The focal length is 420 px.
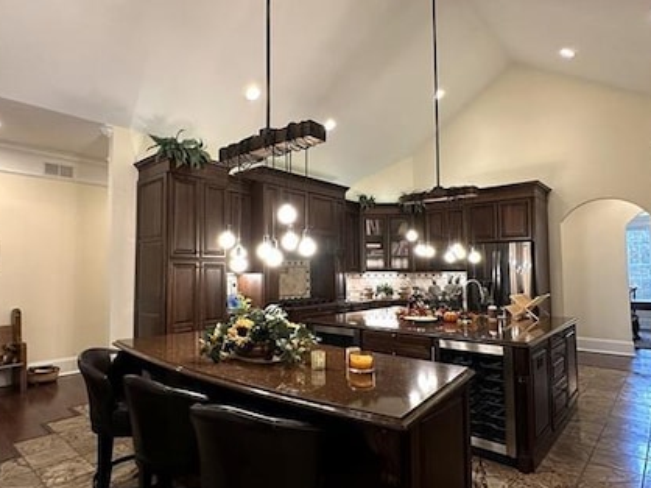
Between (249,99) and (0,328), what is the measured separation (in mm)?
4497

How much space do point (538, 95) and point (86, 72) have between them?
6.87m

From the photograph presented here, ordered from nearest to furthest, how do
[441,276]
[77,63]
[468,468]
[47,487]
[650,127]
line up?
[468,468], [47,487], [77,63], [650,127], [441,276]

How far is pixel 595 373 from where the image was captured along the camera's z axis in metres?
6.09

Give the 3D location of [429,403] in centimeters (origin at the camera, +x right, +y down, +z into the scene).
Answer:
(43, 67, 178)

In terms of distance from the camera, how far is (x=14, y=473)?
9.83 feet

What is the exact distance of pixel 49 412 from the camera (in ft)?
14.1

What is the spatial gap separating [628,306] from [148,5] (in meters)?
8.61

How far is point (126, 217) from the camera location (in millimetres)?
5054

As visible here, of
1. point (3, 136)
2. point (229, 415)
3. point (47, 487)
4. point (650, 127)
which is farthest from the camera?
point (650, 127)

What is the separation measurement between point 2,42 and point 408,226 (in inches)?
250

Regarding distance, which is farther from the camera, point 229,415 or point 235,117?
point 235,117

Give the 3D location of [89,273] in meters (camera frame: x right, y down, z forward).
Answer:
(-3.62, 0.45, 6.12)

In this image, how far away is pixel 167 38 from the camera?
4237 millimetres

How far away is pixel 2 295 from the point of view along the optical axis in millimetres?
5294

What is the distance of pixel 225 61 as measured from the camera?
4865 millimetres

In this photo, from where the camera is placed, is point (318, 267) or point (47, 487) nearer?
point (47, 487)

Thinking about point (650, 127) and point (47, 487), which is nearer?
point (47, 487)

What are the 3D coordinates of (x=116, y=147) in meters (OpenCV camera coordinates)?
(-2.58, -1.18, 4.94)

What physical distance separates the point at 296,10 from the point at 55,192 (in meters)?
4.21

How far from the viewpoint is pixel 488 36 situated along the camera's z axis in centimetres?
642

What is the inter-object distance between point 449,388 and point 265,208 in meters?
4.41

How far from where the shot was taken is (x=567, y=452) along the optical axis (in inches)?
139
